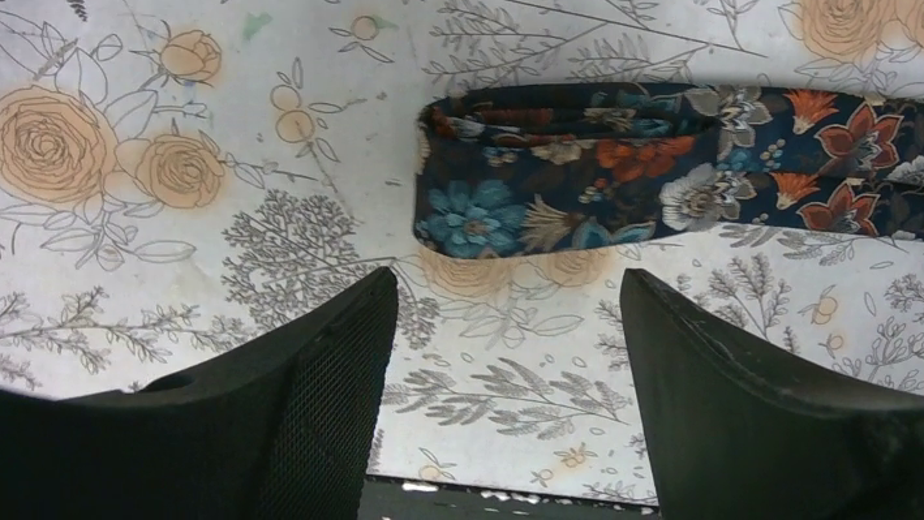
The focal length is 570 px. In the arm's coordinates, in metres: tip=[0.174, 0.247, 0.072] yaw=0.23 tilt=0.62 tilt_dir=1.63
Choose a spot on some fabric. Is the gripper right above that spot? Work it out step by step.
Fabric: pixel (567, 167)
Going straight down, the gripper lands at: (500, 250)
Error right in the picture ≈ 0.019 m
Error up in the picture ≈ 0.026 m
Picture right, in the arm's axes = (cos(yaw), sin(yaw)) = (cos(0.23), sin(0.23)) = (0.974, 0.228)
Picture up, in the arm's axes = (-sin(yaw), cos(yaw)) = (-0.228, 0.974)
Move = error right * picture right + error up * picture up = 0.019 * (0.974, 0.228) + 0.026 * (-0.228, 0.974) = (0.013, 0.030) m
Goal = tip + move = (0.174, 0.247) + (0.013, 0.030) = (0.187, 0.277) m
Distance to move = sqrt(0.013^2 + 0.030^2) = 0.033 m
Lined up (within 0.02 m)? 0.033 >= 0.02, so no
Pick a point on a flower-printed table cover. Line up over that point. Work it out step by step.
Flower-printed table cover: pixel (214, 41)
Going straight down, the gripper lands at: (500, 250)
Error right in the picture ≈ -0.092 m
Error up in the picture ≈ 0.065 m
Picture right, in the arm's axes = (cos(yaw), sin(yaw)) = (cos(0.23), sin(0.23)) = (0.974, 0.228)
Picture up, in the arm's axes = (-sin(yaw), cos(yaw)) = (-0.228, 0.974)
Move = error right * picture right + error up * picture up = -0.092 * (0.974, 0.228) + 0.065 * (-0.228, 0.974) = (-0.104, 0.042) m
Goal = tip + move = (0.174, 0.247) + (-0.104, 0.042) = (0.070, 0.289) m
Distance to move = sqrt((-0.104)^2 + 0.042^2) = 0.112 m
Lined up before moving (within 0.02 m)? 0.112 >= 0.02, so no
